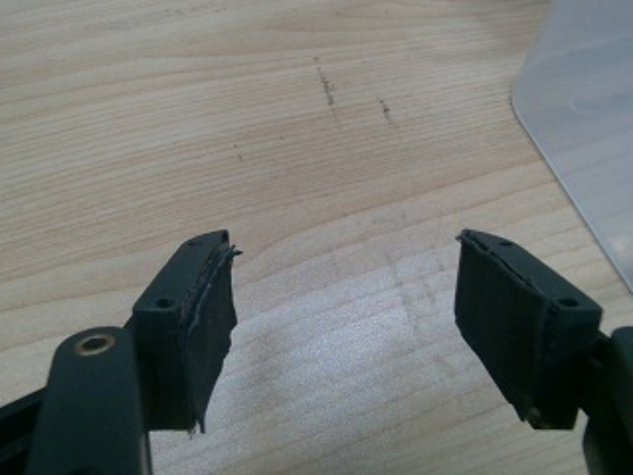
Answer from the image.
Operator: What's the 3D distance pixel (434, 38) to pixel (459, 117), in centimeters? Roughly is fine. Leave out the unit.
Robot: 5
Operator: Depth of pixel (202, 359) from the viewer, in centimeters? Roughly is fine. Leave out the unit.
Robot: 8
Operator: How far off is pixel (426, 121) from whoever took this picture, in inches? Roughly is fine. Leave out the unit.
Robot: 7
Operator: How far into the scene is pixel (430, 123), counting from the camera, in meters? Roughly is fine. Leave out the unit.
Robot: 0.18
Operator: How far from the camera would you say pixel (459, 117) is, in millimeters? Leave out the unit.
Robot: 178
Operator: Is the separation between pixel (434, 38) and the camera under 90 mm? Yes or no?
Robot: no
